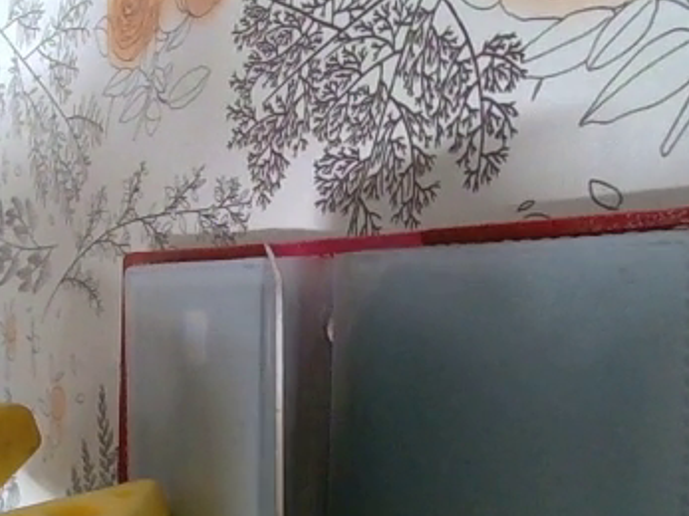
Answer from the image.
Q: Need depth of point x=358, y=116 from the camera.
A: 5.6 in.
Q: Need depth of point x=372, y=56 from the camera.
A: 5.6 in.
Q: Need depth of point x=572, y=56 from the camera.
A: 4.3 in.
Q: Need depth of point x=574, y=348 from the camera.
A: 3.6 in.
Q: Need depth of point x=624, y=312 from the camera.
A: 3.4 in.
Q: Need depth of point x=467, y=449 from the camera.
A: 4.1 in.
